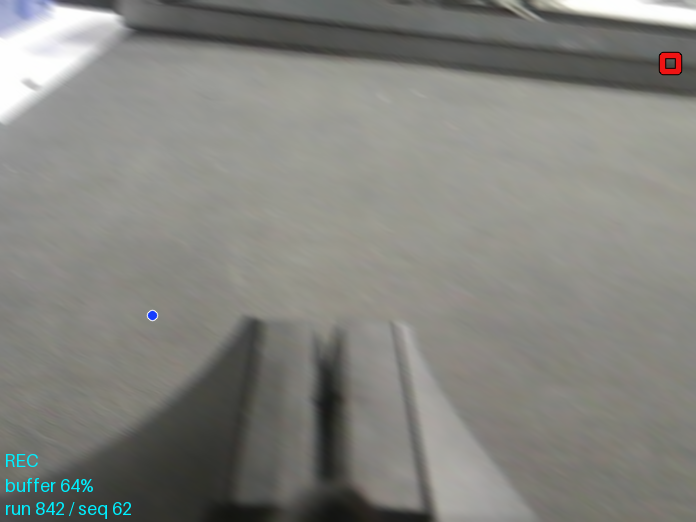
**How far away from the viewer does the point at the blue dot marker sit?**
About 13.5 in.

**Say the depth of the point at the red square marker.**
I'd estimate 47.3 in.

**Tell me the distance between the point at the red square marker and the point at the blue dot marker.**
I get 45.7 in.

